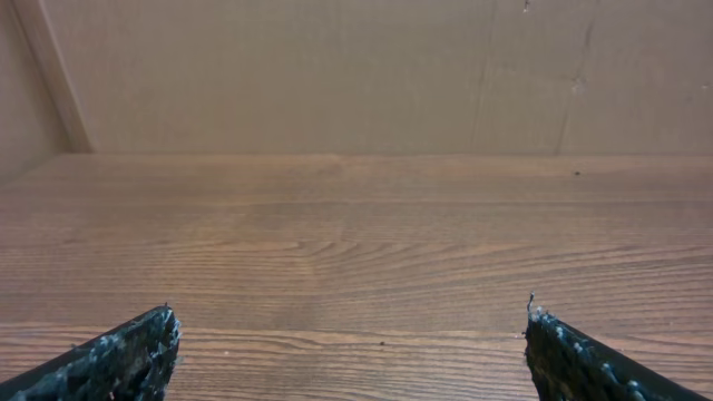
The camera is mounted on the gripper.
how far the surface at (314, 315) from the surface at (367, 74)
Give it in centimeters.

~38.8 centimeters

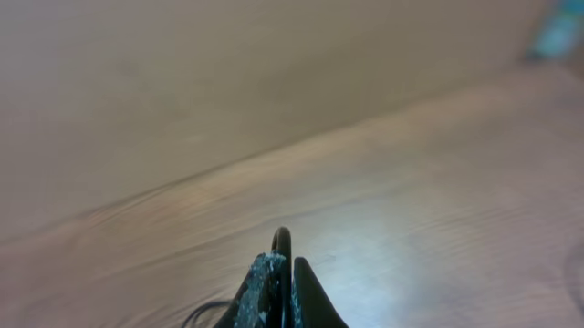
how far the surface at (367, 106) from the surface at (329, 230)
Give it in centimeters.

~26.6 centimeters

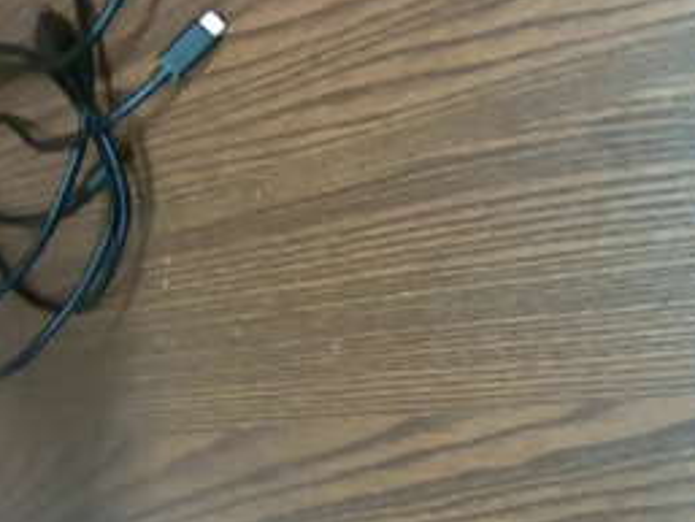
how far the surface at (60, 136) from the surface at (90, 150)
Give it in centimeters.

~1.9 centimeters

